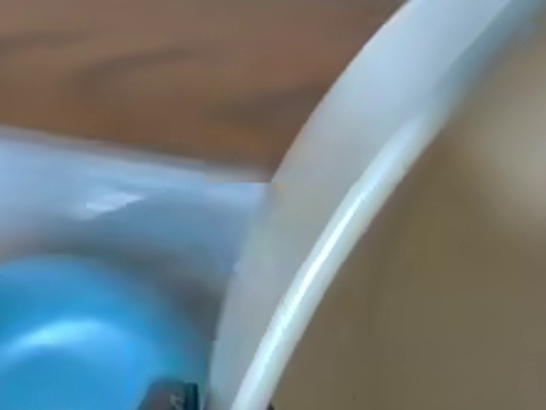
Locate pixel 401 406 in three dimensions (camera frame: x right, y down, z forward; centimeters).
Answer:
(2.1, 3.3, 13.7)

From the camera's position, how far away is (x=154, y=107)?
50.1cm

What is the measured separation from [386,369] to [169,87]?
393 millimetres

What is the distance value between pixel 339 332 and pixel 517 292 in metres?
0.031

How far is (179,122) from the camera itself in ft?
1.633

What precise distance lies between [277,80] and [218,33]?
51mm

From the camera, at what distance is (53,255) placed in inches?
18.50

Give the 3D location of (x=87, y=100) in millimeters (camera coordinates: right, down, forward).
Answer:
(-120, -68, 503)

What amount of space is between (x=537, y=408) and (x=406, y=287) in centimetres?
3.5

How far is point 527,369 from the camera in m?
0.142

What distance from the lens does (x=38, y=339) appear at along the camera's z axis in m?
0.416

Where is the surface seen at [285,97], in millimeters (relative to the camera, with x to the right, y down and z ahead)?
(6, -68, 501)

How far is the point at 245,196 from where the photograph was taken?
48.0 centimetres

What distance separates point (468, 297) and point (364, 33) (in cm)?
39.9

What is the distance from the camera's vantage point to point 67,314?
40.8 cm

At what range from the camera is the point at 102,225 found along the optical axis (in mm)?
476

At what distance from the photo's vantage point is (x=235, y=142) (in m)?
0.493
